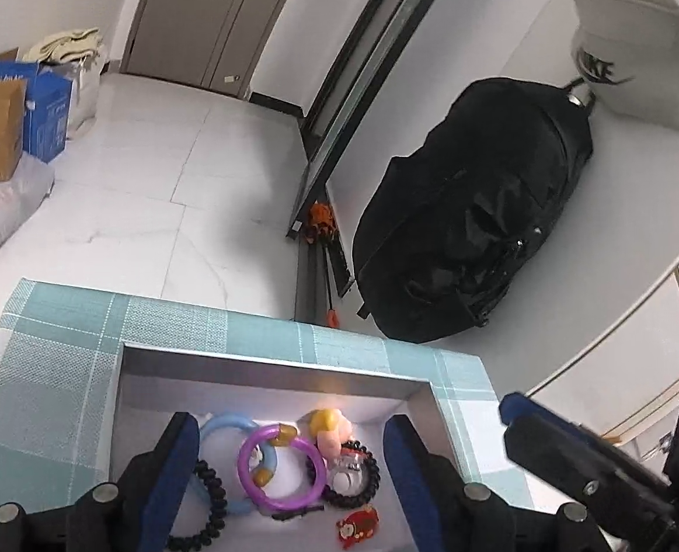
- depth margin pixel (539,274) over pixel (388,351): 16.0 centimetres
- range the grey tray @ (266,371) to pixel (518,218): 37.1 centimetres
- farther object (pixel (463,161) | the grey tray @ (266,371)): pixel (463,161)
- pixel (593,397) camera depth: 53.2 centimetres
